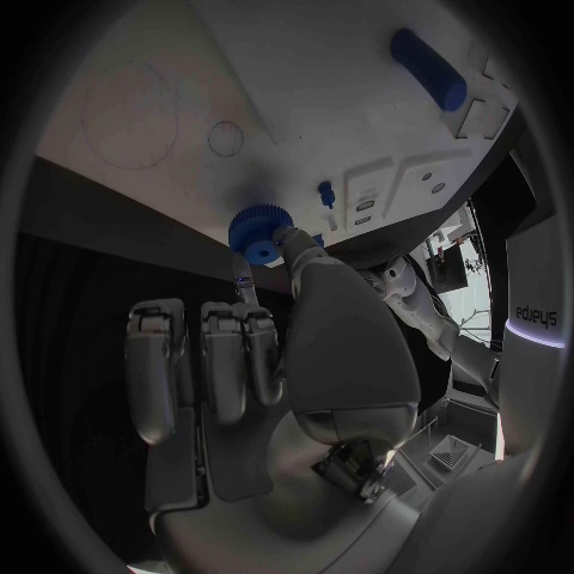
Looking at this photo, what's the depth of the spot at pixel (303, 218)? The camera is 196mm from the spot at pixel (303, 218).
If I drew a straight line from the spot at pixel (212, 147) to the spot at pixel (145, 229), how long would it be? Best guess: 112mm.
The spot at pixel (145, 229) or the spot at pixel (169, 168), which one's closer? The spot at pixel (169, 168) sits closer.
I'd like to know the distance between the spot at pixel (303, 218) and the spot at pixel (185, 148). Straight line: 147mm.
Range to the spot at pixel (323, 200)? It's 146mm away.
